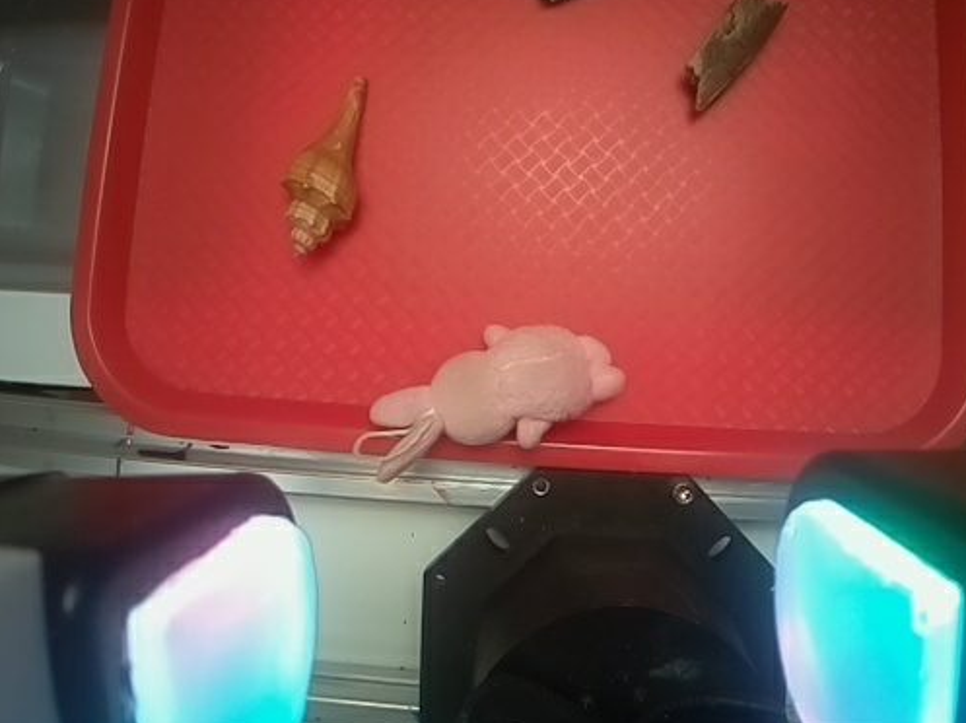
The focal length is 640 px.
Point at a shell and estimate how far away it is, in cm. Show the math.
Location: (319, 183)
Opposite edges: (291, 164), (352, 168)
Size in the image = sqrt((352 - 291)^2 + (168 - 164)^2) = 61 px
Physical size: about 2.5 cm
Distance from the camera = focal length * physical size / size in the image = 640 * 2.5 / 61 = 26.2 cm
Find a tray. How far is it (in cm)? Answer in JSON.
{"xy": [778, 257], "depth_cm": 29.1}
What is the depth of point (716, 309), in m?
0.289
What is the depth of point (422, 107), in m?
0.301
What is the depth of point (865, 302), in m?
0.288
